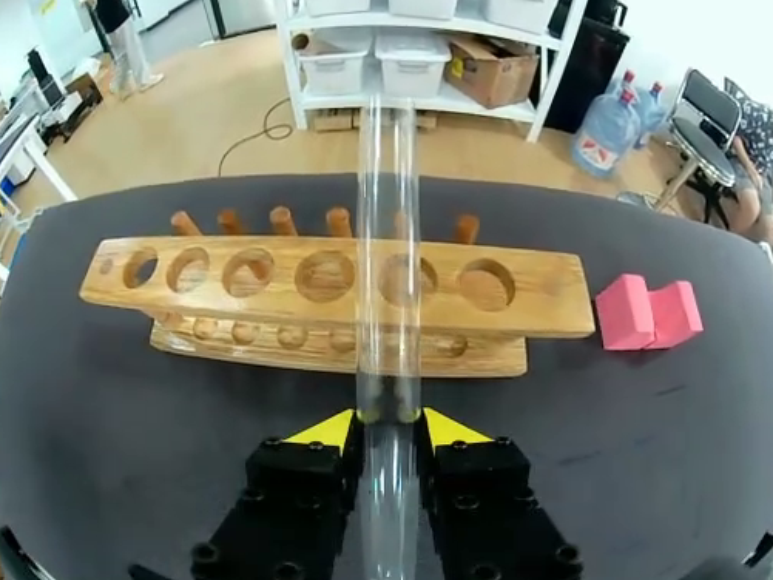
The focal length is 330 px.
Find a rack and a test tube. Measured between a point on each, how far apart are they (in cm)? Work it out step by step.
Rack: pixel (457, 101), depth: about 126.4 cm
Test tube: pixel (389, 278), depth: about 9.9 cm
Gap in the image plane: about 90.4 cm
Depth gap = 126.4 - 9.9 = 116.5 cm
Total distance = sqrt(gap in the image plane^2 + depth gap^2) = sqrt(90.4^2 + 116.5^2) = 147.5 cm
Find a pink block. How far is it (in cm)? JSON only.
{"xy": [622, 304], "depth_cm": 17.8}
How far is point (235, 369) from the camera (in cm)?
18.1
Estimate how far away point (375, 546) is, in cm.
8.7
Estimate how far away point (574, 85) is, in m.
1.186
